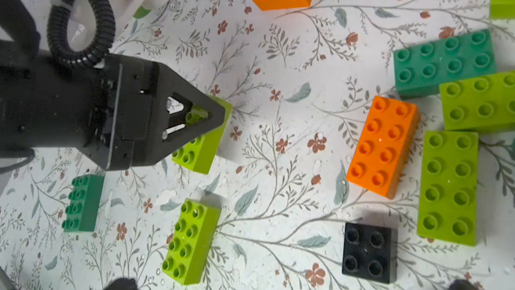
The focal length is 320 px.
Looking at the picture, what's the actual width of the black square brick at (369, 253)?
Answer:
3.3 cm
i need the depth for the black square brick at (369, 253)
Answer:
Around 21.0 cm.
